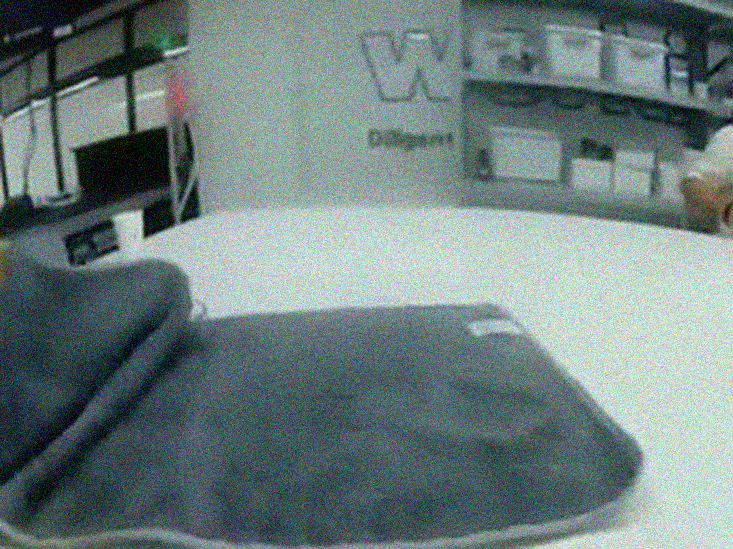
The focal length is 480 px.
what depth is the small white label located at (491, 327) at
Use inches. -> 18.2
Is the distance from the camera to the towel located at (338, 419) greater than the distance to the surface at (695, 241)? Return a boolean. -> False
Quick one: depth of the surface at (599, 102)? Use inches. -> 98.1
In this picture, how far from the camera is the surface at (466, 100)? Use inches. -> 105.0
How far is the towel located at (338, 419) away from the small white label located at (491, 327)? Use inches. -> 8.3
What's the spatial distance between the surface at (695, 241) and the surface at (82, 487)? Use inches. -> 49.3
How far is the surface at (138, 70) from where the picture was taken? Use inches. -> 133.8
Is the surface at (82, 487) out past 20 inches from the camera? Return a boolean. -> False
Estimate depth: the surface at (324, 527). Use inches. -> 8.7
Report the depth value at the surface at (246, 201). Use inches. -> 116.7
